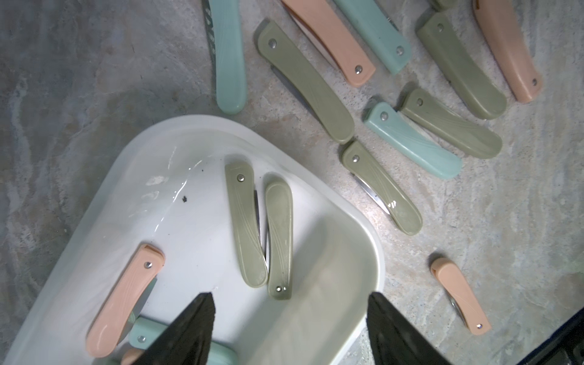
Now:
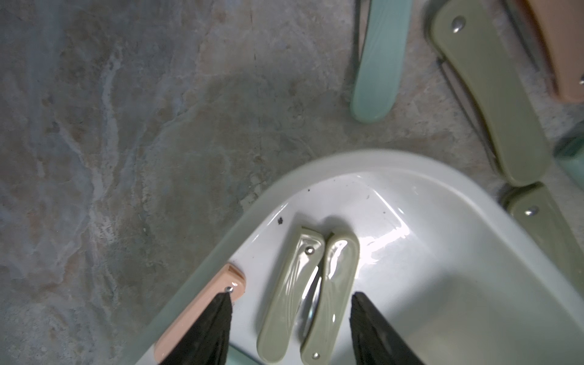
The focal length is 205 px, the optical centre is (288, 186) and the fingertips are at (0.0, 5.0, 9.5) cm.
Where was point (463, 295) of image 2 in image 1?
[332, 229]
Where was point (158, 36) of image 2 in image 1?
[58, 68]
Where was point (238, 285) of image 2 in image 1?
[156, 260]
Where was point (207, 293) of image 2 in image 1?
[129, 273]
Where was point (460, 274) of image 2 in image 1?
[326, 214]
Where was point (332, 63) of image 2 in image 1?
[200, 76]
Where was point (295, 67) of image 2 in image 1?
[173, 81]
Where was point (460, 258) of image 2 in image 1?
[321, 204]
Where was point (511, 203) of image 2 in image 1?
[343, 156]
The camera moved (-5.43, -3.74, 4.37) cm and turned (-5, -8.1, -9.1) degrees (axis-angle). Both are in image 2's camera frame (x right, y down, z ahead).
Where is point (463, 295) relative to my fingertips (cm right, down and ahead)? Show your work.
In image 1: (332, 229)
Lens distortion: small
Corrected for the turn = (332, 229) rotated by (5, 8.1, 9.1) degrees = (356, 221)
Disparity in x = 356 - 463 = -107 px
Pixels from centre = 356 - 288 = 68 px
Depth = (focal length * move right - pixels from centre * move ahead) / disparity = (205 * (-5.43) - 68 * 4.37) / (-107) = (-1113.15 - 297.16) / (-107) = -1410.31 / (-107) = 13.2 cm
Right of the camera ~ 11.3 cm
Down from the camera ~ 6.6 cm
Offset = (right, down, depth) - fingertips = (11.3, 6.6, 13.2) - (0.0, 5.0, 9.5) = (11.3, 1.6, 3.7) cm
Between the fingers? no
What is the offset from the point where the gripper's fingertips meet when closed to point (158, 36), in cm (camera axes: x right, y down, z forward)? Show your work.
In image 1: (58, 68)
Lens distortion: small
Corrected for the turn = (58, 68) rotated by (5, 8.1, 9.1) degrees = (124, 29)
Disparity in x = 124 - 158 = -34 px
Pixels from centre = 124 - 288 = -164 px
Depth = (focal length * move right - pixels from centre * move ahead) / disparity = (205 * (-5.43) - (-164) * 4.37) / (-34) = (-1113.15 - (-716.68)) / (-34) = -396.47 / (-34) = 11.7 cm
Right of the camera ~ -7.4 cm
Down from the camera ~ -8.0 cm
Offset = (right, down, depth) - fingertips = (-7.4, -8.0, 11.7) - (0.0, 5.0, 9.5) = (-7.4, -13.0, 2.2) cm
Between the fingers? no
